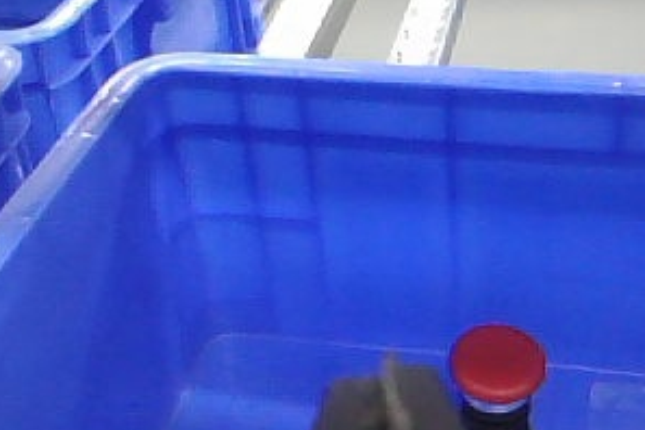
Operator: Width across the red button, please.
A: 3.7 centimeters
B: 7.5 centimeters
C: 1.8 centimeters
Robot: A
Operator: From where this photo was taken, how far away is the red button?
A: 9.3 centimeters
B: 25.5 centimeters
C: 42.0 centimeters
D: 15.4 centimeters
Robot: C
